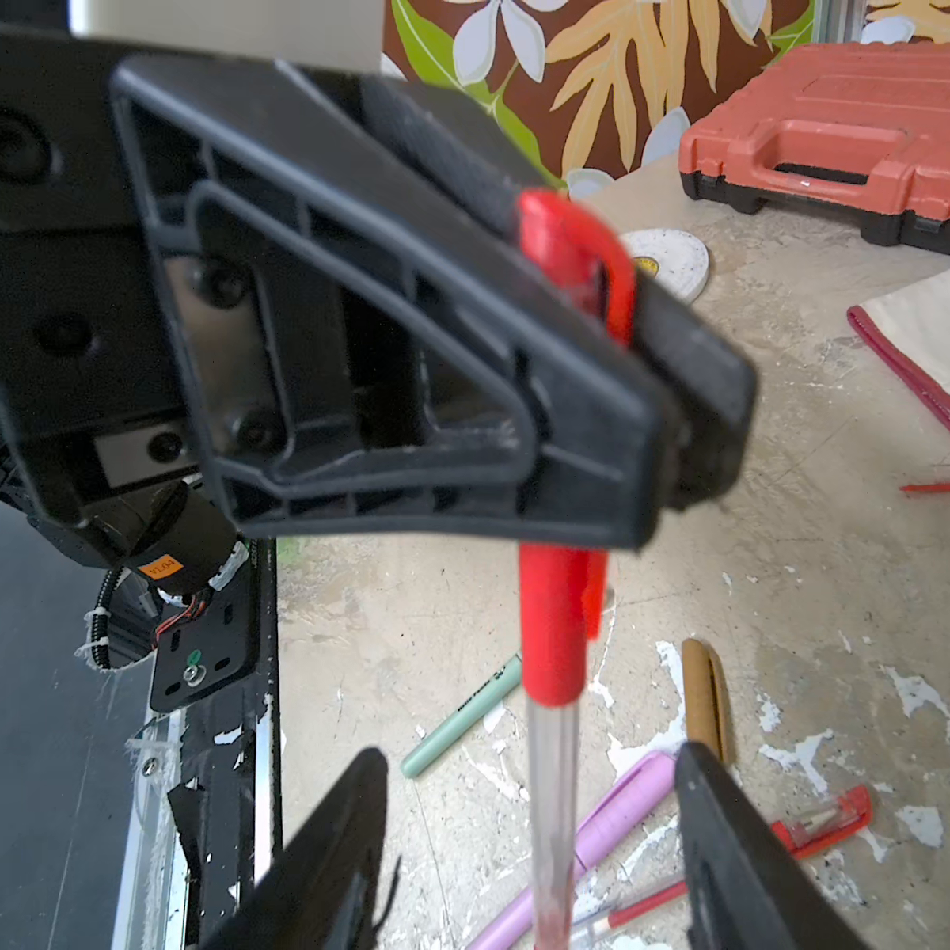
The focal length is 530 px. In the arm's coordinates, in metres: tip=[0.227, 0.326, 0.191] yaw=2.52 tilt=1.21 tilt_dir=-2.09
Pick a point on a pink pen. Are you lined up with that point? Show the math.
Pink pen: at (606, 813)
Going straight down, the gripper lands at: (638, 898)
Offset right in the image ≈ -0.010 m
Offset up in the image ≈ 0.027 m
Image right, in the arm's axes = (cos(yaw), sin(yaw)) = (cos(2.52), sin(2.52)) = (-0.813, 0.582)
Image up, in the arm's axes = (-sin(yaw), cos(yaw)) = (-0.582, -0.813)
Move = offset right · image right + offset up · image up = -0.010 · (-0.813, 0.582) + 0.027 · (-0.582, -0.813) = (-0.008, -0.028) m
Target = tip + move = (0.227, 0.326) + (-0.008, -0.028) = (0.219, 0.298) m
Distance to move = √((-0.008)² + (-0.028)²) = 0.029 m
Lined up (within 0.02 m)? 0.029 ≥ 0.02, so no
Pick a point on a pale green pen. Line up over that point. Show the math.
Pale green pen: at (464, 720)
Going straight down, the gripper lands at: (638, 898)
Offset right in the image ≈ -0.081 m
Offset up in the image ≈ 0.071 m
Image right, in the arm's axes = (cos(yaw), sin(yaw)) = (cos(2.52), sin(2.52)) = (-0.813, 0.582)
Image up, in the arm's axes = (-sin(yaw), cos(yaw)) = (-0.582, -0.813)
Move = offset right · image right + offset up · image up = -0.081 · (-0.813, 0.582) + 0.071 · (-0.582, -0.813) = (0.025, -0.105) m
Target = tip + move = (0.227, 0.326) + (0.025, -0.105) = (0.252, 0.221) m
Distance to move = √(0.025² + (-0.105)²) = 0.108 m
Lined up before the move (within 0.02 m)? 0.108 ≥ 0.02, so no
